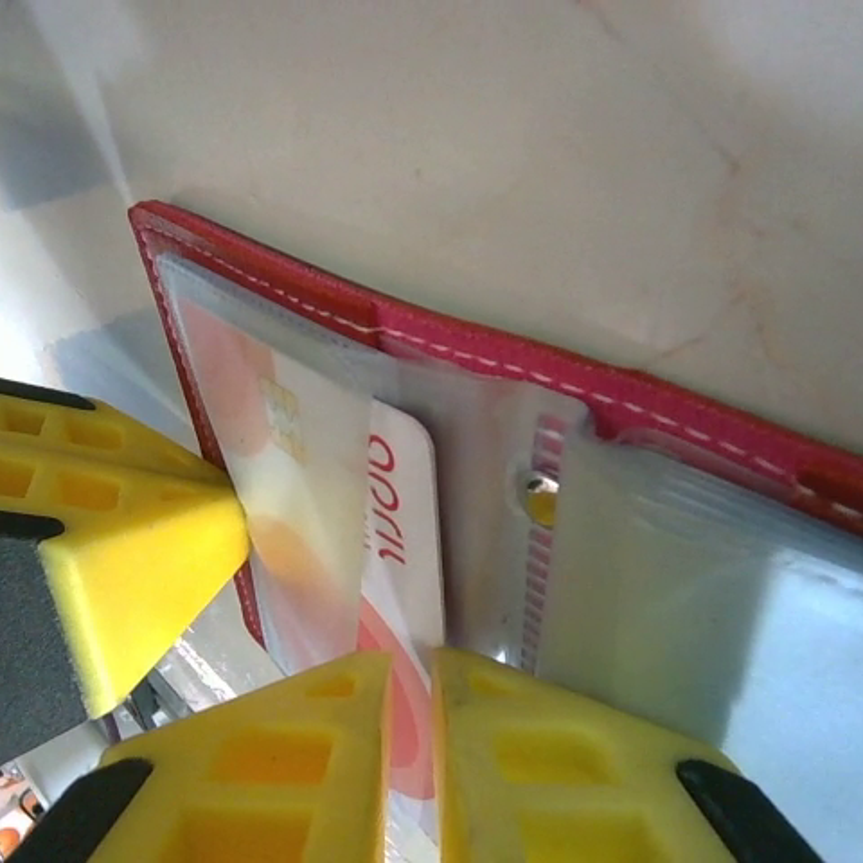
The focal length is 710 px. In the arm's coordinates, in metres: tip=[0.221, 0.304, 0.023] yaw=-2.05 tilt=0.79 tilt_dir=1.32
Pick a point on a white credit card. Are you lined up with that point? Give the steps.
White credit card: pixel (410, 522)
Spot straight below the gripper: (441, 659)
Offset right in the image ≈ -0.007 m
Offset up in the image ≈ 0.021 m
Image right, in the arm's axes = (cos(yaw), sin(yaw)) = (cos(-2.05), sin(-2.05)) = (-0.461, -0.887)
Image up, in the arm's axes = (-sin(yaw), cos(yaw)) = (0.887, -0.461)
Move = offset right × image right + offset up × image up = -0.007 × (-0.461, -0.887) + 0.021 × (0.887, -0.461) = (0.022, -0.003) m
Goal = tip + move = (0.221, 0.304) + (0.022, -0.003) = (0.243, 0.301) m
Distance to move = √(0.022² + (-0.003)²) = 0.022 m
Lined up (within 0.02 m)? 0.022 ≥ 0.02, so no
